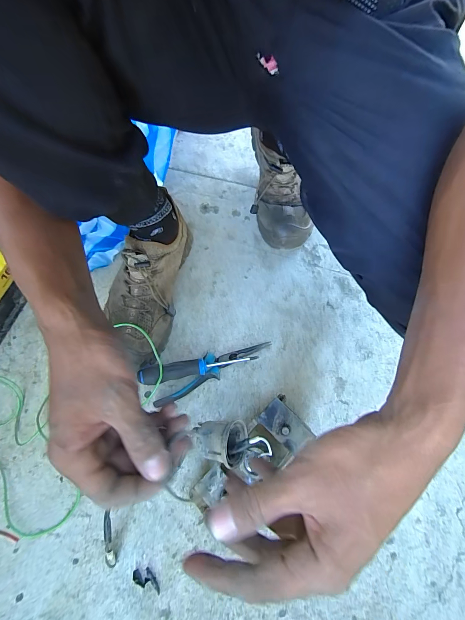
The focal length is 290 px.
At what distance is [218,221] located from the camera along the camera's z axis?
21.57 inches

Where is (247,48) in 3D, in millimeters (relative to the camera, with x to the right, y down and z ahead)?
(14, -236, 263)

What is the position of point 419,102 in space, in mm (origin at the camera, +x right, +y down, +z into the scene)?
(162, -180, 253)

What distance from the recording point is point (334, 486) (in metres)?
0.166

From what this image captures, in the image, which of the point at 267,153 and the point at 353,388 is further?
the point at 267,153

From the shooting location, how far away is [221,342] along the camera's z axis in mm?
478

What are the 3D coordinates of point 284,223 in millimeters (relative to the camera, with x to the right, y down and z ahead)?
(96, -161, 541)

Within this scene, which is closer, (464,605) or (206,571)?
(206,571)

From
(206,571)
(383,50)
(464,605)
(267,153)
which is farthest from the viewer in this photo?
(267,153)

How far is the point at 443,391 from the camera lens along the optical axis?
0.553ft

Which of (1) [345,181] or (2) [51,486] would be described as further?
(2) [51,486]

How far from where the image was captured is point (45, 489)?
38.9 centimetres

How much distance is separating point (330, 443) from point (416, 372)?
0.236 ft

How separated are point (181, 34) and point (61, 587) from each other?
588mm

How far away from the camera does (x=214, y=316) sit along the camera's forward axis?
1.635ft

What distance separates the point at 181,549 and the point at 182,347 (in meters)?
0.262

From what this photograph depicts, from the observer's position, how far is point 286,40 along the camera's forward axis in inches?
9.95

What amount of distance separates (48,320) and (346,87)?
31.9 cm

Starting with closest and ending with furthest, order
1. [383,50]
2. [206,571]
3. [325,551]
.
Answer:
[325,551] → [206,571] → [383,50]

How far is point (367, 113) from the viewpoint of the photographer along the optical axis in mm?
257

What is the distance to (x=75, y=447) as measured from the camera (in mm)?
202

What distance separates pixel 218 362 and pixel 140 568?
268 millimetres

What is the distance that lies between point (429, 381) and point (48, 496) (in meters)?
0.467
